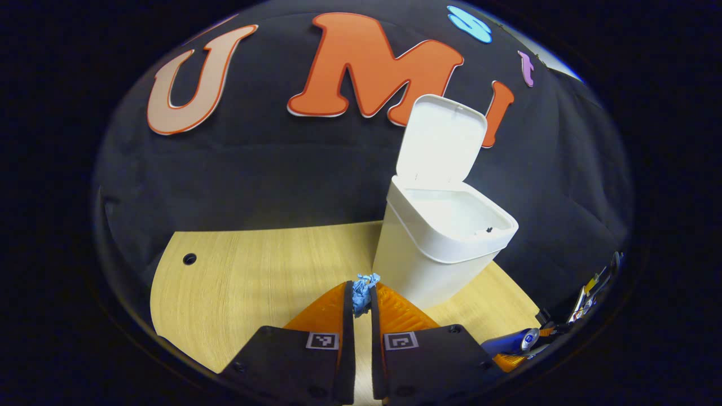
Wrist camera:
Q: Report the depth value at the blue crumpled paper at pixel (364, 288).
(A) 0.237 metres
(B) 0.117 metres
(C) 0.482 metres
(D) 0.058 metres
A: (B)
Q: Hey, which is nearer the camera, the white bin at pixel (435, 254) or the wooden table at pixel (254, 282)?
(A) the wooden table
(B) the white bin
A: (B)
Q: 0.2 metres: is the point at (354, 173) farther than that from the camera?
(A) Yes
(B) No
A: (A)
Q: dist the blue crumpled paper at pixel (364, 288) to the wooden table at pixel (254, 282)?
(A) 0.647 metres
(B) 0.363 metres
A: (B)
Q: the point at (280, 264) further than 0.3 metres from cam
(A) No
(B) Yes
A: (B)
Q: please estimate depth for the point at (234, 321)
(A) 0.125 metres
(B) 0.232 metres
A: (B)
